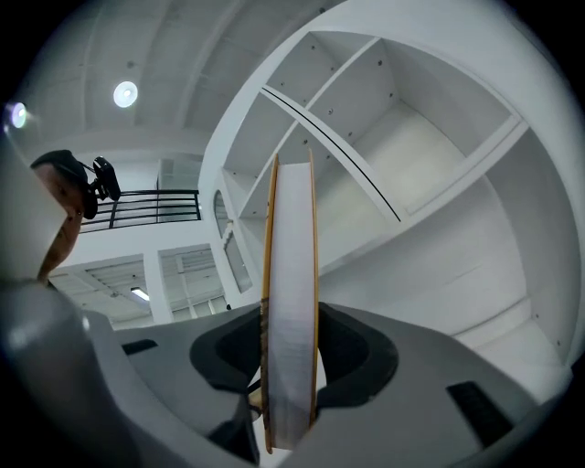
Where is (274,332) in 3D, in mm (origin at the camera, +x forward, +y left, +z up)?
(92, 14, -75)

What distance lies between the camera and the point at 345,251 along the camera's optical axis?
1.566 ft

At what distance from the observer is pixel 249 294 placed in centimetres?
48.4

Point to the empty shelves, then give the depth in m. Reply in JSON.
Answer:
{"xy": [410, 146], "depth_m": 0.285}

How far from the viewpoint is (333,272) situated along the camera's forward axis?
534mm

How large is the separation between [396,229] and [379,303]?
0.376 meters

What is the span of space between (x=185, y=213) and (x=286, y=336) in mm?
2894

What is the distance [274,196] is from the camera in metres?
0.120

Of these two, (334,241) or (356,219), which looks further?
(334,241)

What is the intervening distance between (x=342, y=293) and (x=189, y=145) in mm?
4297

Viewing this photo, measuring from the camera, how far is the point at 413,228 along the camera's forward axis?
325 mm

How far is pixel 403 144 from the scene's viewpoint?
0.977ft

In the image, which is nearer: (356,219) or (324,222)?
(356,219)

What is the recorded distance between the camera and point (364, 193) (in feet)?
1.331

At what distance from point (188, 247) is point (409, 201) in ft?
8.053

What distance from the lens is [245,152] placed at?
22.92 inches

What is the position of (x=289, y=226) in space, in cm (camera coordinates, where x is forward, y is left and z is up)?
(11.2, 0.3, 0.6)
